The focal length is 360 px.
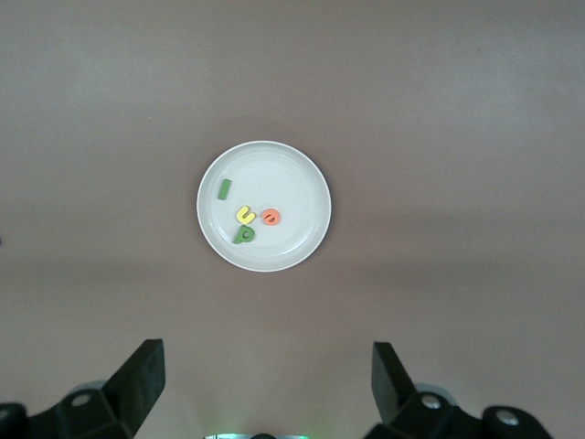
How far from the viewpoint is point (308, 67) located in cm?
50.0

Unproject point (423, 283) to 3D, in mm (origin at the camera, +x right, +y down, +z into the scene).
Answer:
(213, 104, 584)

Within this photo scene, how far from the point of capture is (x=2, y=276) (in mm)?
566

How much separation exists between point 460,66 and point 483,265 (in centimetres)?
31.4

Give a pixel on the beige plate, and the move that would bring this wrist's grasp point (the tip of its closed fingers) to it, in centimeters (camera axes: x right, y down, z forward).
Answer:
[293,178], offset (0.9, -12.3, 37.0)

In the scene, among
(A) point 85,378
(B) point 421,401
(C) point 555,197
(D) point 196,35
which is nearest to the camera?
(B) point 421,401

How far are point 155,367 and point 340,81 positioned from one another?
1.517 feet

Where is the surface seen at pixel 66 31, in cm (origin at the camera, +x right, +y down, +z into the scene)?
(-31.5, -26.1, 48.2)

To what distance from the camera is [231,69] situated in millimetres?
499

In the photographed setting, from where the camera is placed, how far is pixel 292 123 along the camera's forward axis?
1.700 feet

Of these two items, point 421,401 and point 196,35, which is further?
point 196,35

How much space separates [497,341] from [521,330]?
0.04 m

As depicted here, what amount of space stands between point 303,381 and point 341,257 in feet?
0.79

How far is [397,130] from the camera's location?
52.4cm

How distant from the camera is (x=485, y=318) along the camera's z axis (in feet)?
1.97

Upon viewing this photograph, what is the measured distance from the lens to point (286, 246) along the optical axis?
0.56m

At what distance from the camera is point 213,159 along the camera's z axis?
528 mm

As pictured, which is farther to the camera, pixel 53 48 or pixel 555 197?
pixel 555 197
